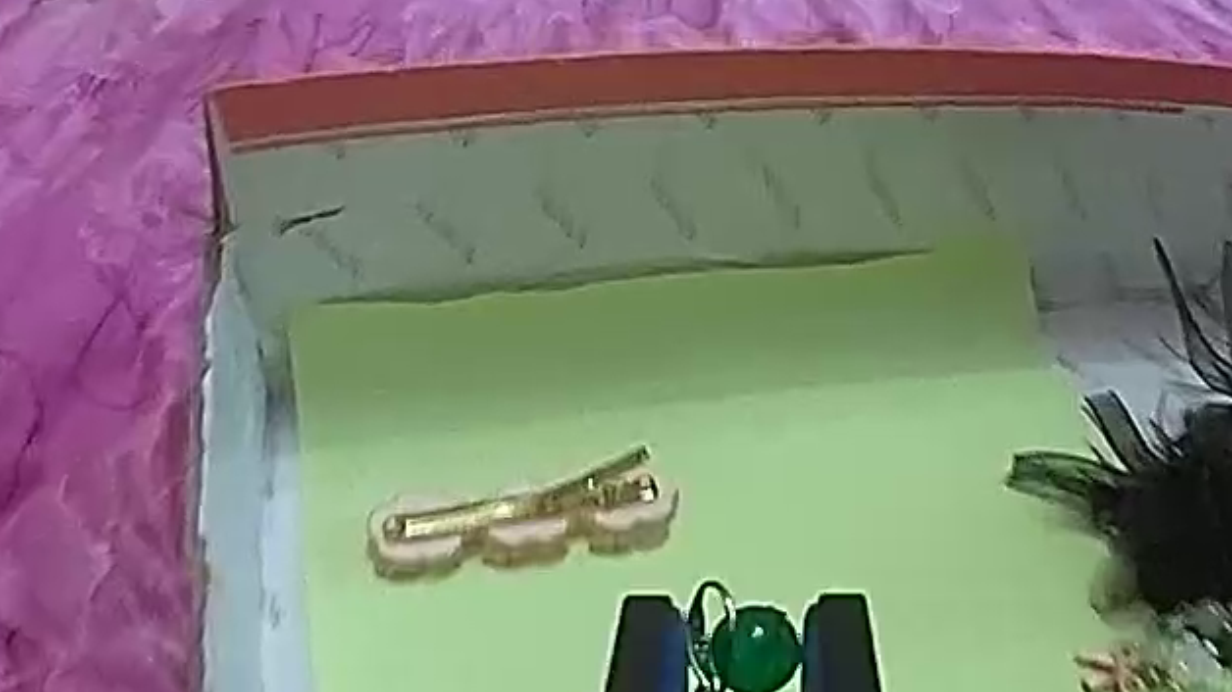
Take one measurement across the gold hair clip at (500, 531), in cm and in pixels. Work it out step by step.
Physical size: about 6.6 cm
Edges: (371, 563), (674, 490)
Apparent size = sqrt((674 - 371)^2 + (563 - 490)^2) = 312 px
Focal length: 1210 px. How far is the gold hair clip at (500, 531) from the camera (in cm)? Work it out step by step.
Depth = focal length * physical size / apparent size = 1210 * 6.6 / 312 = 25.6 cm
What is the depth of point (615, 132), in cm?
25.1
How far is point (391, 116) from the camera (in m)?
0.232
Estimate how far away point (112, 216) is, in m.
0.294
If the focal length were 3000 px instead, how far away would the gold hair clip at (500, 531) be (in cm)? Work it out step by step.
Depth = focal length * physical size / apparent size = 3000 * 6.6 / 312 = 63.5 cm
